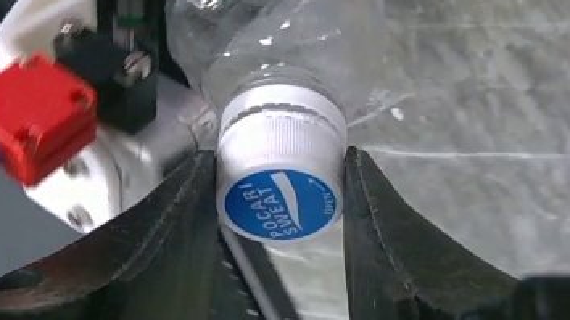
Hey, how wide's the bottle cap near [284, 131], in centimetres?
2.6 centimetres

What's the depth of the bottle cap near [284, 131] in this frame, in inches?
5.2 inches

